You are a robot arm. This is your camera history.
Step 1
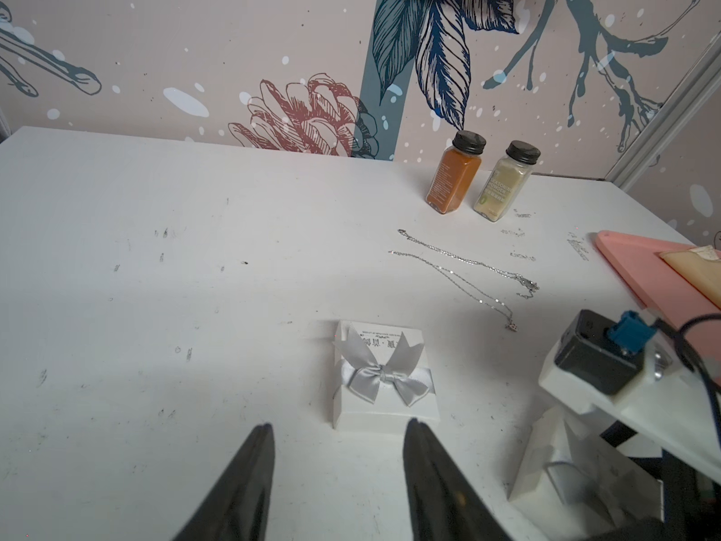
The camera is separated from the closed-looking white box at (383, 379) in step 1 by 22.8 centimetres.
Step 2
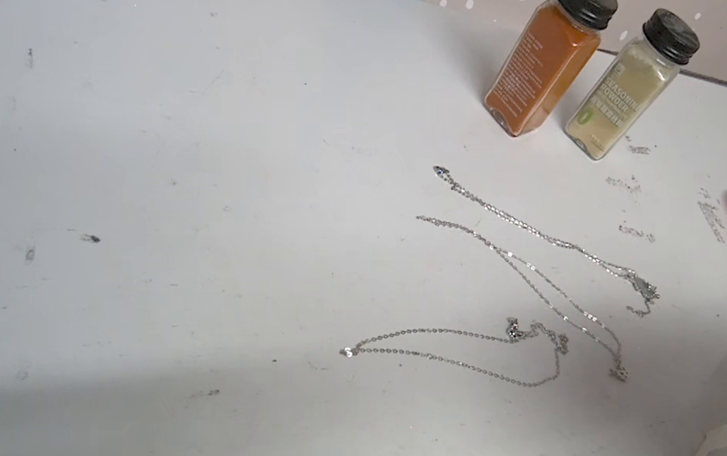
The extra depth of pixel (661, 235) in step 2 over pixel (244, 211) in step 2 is 13.0 centimetres.
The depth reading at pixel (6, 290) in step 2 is 22.8 centimetres.
